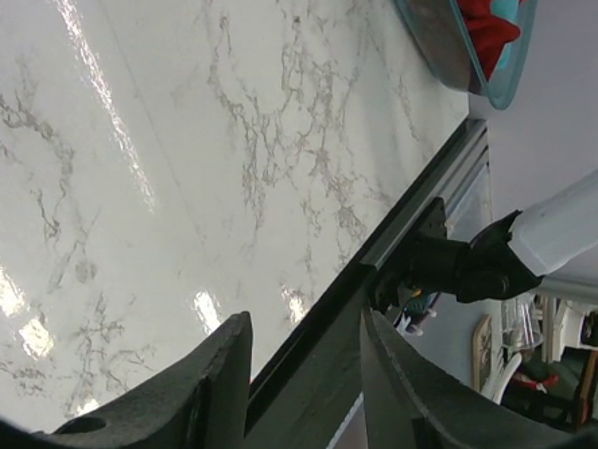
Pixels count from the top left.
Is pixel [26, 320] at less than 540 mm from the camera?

Yes.

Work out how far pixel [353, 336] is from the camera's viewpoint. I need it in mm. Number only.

544

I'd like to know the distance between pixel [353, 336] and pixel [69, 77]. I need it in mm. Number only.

376

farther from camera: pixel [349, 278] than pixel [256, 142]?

Yes.

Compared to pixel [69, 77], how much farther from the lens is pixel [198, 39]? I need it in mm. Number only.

66

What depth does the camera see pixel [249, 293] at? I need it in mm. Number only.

405

